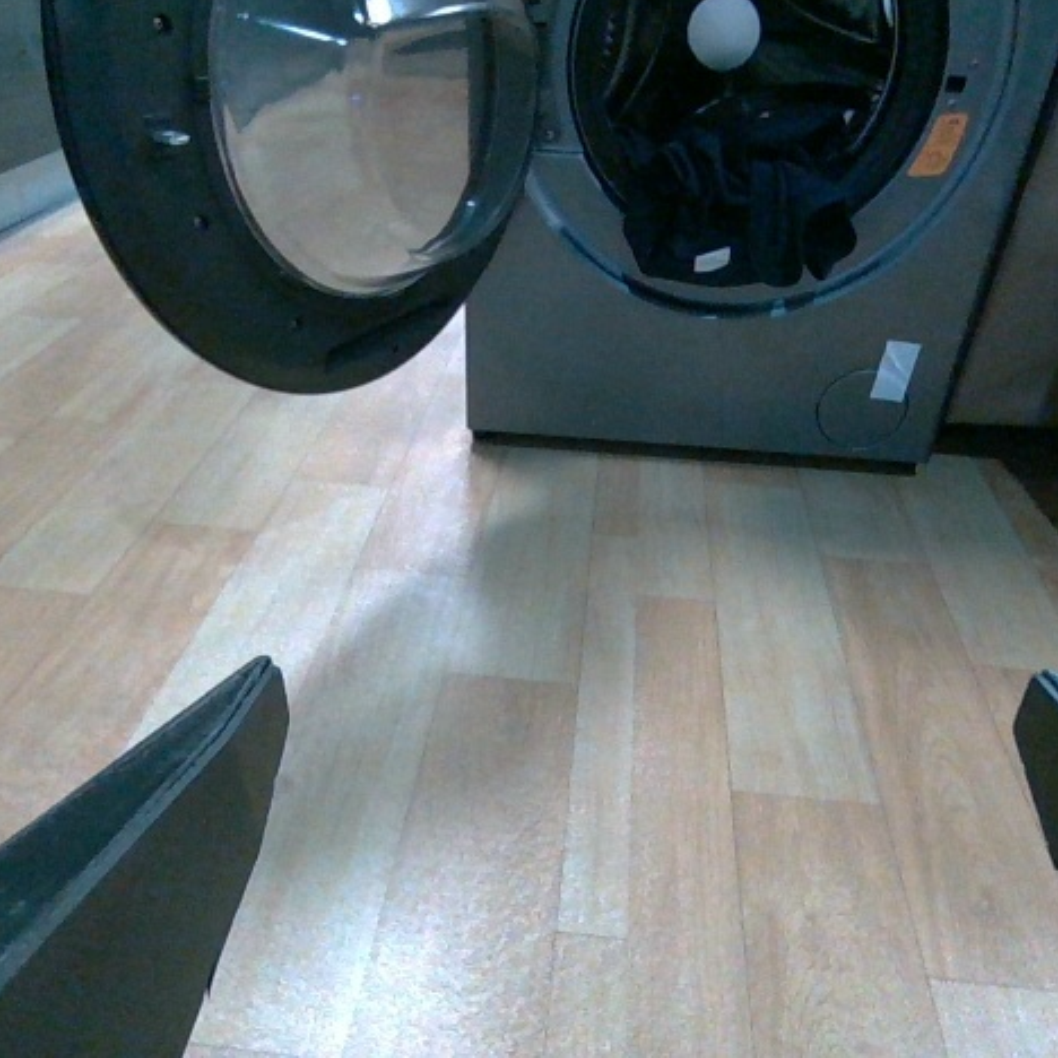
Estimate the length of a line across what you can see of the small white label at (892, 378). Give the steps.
Real span: about 7.6 cm
Opposite edges: (885, 400), (905, 342)
Span in pixels = sqrt((905 - 885)^2 + (400 - 342)^2) = 61 px
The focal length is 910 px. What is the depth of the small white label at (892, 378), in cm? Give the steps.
Distance from the camera = focal length * real span / span in pixels = 910 * 7.6 / 61 = 113.4 cm
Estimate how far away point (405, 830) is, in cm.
71.1
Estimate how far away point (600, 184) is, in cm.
101.0
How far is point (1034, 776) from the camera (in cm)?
9.9
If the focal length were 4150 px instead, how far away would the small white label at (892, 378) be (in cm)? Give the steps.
Distance from the camera = focal length * real span / span in pixels = 4150 * 7.6 / 61 = 517.0 cm
